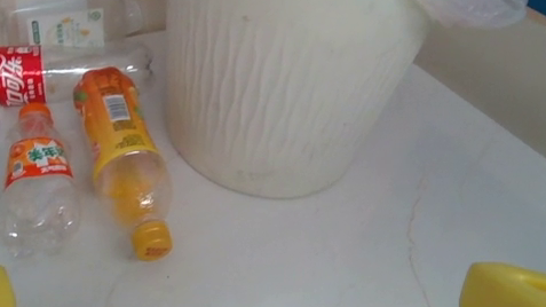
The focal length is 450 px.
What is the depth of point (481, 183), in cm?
51.4
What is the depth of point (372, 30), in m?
0.308
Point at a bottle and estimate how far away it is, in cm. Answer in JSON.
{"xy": [131, 176], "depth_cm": 37.9}
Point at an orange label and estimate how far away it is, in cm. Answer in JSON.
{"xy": [34, 157], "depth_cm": 36.5}
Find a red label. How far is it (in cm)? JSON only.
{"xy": [16, 65], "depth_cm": 45.0}
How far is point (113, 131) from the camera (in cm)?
40.0
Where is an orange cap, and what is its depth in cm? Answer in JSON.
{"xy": [34, 108], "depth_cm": 43.2}
